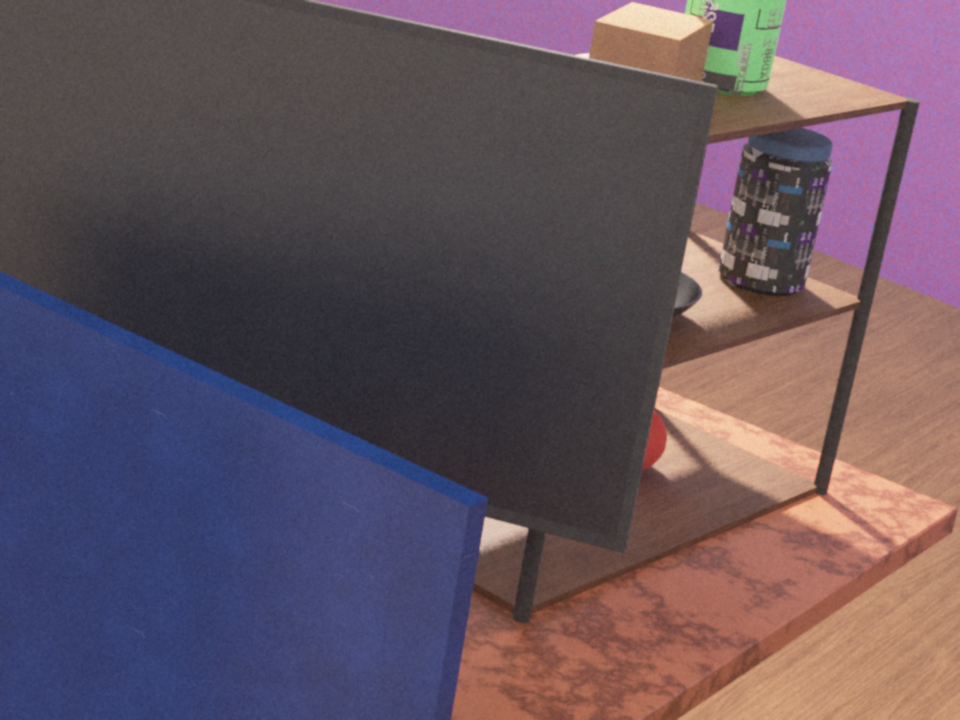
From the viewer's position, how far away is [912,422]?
14.259 feet

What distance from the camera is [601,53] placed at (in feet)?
5.58

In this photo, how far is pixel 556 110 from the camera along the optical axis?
1.48m

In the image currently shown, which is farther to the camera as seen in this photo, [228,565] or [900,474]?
[900,474]

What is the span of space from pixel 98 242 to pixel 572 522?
438 millimetres

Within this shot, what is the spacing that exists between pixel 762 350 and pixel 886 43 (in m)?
1.02

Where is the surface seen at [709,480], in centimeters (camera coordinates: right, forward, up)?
(22.9, 201.3, -12.0)

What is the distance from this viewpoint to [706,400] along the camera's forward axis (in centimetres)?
428.6

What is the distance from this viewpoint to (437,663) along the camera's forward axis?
1.28m

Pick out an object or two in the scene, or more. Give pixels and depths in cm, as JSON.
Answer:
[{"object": "monitor", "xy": [368, 226], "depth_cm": 154.5}]

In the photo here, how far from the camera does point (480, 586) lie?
1734mm

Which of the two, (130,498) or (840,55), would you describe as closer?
(130,498)

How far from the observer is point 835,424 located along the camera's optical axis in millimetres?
2011

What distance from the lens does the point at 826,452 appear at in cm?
202.3

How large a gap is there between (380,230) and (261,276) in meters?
0.11

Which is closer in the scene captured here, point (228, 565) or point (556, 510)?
point (228, 565)

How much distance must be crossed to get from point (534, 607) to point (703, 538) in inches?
9.74

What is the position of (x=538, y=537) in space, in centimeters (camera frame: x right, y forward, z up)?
(4.8, 167.1, -14.7)
